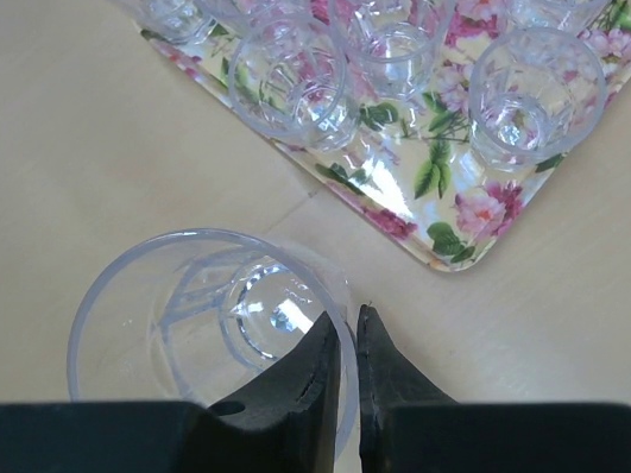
> Give your best guess for how wide the small tumbler seen at (537, 82) is. Use centimetres. Answer in JSON.
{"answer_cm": 8.1}
